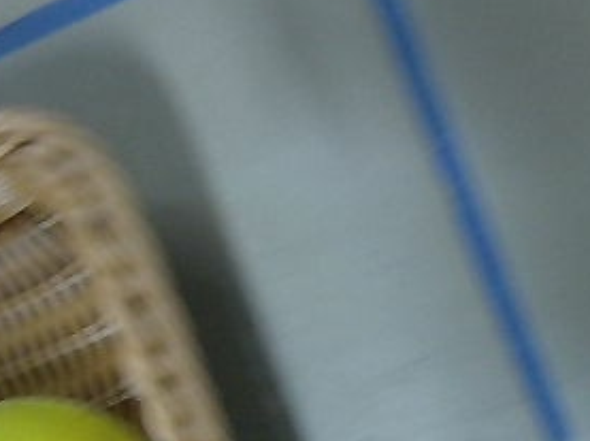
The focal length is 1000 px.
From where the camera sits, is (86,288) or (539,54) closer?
(539,54)

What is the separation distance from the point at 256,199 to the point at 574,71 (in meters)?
0.123

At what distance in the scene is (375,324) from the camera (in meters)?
0.374

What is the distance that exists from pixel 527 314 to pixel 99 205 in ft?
0.519

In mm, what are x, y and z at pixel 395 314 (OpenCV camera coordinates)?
(37, 35, 372)

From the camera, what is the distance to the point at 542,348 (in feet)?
1.203

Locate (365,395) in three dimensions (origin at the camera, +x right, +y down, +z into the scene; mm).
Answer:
(27, 66, 381)

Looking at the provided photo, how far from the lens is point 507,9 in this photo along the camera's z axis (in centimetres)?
34.0

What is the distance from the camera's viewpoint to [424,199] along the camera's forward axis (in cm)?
36.0

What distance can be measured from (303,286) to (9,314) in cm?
10.6

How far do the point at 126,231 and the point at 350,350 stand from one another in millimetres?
104

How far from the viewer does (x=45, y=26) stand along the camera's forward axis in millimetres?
364

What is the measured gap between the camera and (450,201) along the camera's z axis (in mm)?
358

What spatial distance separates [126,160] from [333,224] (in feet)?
0.258

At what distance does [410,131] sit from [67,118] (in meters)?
0.124

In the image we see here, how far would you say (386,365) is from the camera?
37.7cm

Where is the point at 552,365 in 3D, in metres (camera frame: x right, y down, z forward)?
(0.096, 0.054, 0.368)

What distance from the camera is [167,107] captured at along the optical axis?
364 mm

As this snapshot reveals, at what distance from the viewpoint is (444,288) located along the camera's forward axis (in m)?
0.367
